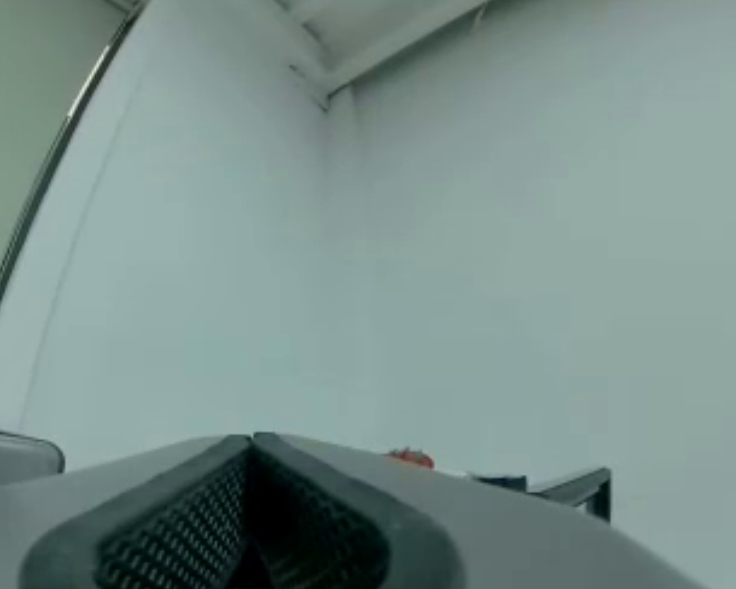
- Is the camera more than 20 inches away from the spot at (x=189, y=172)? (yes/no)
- Yes
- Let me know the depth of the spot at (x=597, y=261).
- ~1.003 meters
